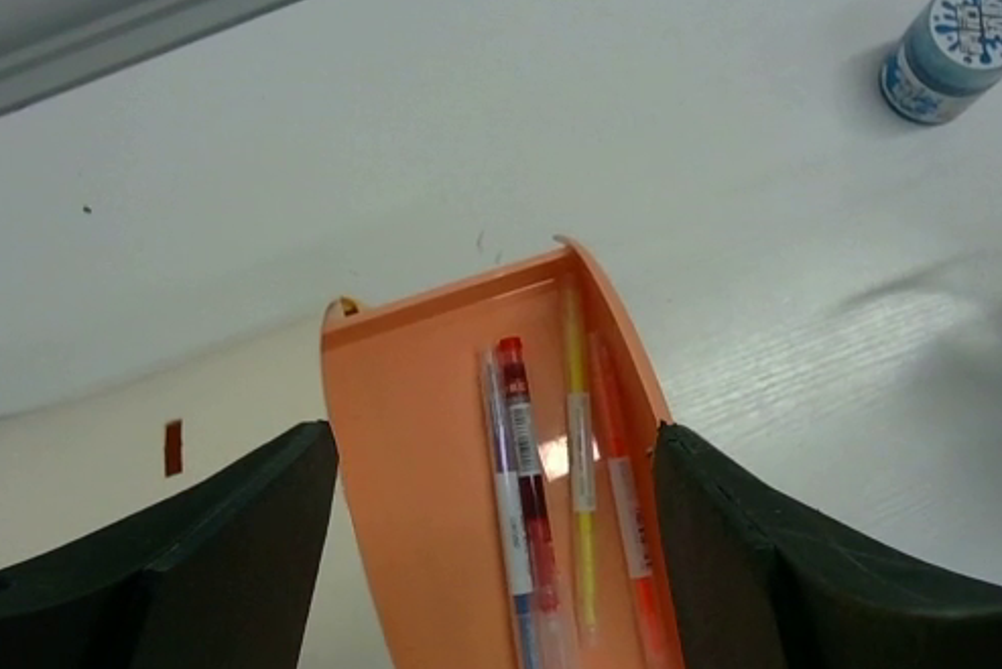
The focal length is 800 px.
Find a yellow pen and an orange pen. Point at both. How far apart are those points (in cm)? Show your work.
Yellow pen: at (576, 334), depth ≈ 33.3 cm
Orange pen: at (610, 434), depth ≈ 32.6 cm
Gap in the image plane ≈ 4.3 cm
Depth gap = 33.3 - 32.6 = 0.7 cm
Straight-line distance = √(gap in the image plane² + depth gap²) = √(4.3² + 0.7²) = 4.4 cm
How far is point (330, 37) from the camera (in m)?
0.558
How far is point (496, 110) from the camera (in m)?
0.543
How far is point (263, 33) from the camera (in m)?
0.561
